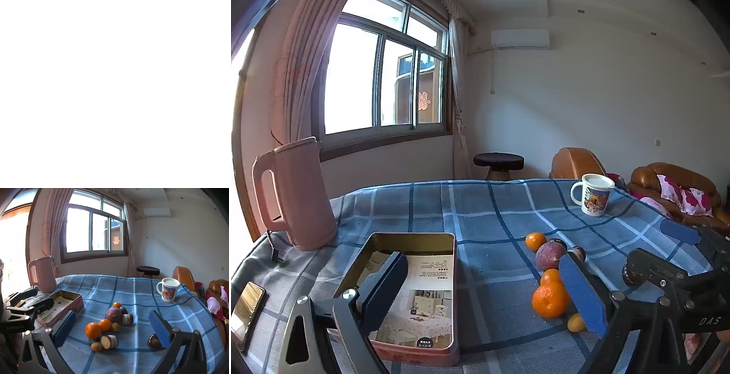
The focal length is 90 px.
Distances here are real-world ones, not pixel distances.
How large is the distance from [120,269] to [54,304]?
2128 millimetres

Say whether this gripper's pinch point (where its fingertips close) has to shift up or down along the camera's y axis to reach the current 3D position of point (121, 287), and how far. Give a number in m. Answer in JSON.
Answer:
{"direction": "up", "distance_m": 0.029}

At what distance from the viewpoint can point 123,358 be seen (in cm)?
15.1

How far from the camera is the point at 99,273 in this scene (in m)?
1.796

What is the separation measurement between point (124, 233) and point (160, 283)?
7.517 feet

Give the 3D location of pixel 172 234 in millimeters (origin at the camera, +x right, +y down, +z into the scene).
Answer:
(1629, -1369, 1624)

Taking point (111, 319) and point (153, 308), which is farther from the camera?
point (153, 308)

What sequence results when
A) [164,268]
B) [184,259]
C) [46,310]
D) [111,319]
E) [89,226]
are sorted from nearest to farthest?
[111,319] < [46,310] < [89,226] < [184,259] < [164,268]

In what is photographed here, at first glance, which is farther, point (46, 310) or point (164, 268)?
point (164, 268)

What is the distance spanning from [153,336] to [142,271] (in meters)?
2.030

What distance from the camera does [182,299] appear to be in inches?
12.65

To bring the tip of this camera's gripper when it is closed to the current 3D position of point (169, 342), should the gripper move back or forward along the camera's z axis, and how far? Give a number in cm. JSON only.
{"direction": "back", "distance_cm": 7.5}

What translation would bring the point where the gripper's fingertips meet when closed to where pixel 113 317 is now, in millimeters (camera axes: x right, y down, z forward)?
(4, 56, 114)

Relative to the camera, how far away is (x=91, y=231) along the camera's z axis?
1424 mm

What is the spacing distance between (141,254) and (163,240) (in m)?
0.871

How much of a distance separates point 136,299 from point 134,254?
93.33 inches

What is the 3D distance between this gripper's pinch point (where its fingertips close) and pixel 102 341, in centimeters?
10.8

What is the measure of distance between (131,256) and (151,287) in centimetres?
218.7

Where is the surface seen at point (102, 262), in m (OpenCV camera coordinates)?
(-0.190, -0.481, 1.788)

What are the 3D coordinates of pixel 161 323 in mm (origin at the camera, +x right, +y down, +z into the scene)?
(54, 41, 78)

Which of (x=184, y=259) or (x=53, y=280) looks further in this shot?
(x=184, y=259)

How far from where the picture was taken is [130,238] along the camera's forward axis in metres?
2.189

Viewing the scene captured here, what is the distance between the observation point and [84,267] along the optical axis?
1.481 m

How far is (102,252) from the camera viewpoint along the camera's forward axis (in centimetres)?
180.6

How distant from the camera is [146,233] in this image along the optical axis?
2115 mm

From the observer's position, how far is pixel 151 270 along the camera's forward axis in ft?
6.351

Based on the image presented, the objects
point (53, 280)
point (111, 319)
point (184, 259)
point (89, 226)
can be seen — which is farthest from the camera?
point (184, 259)
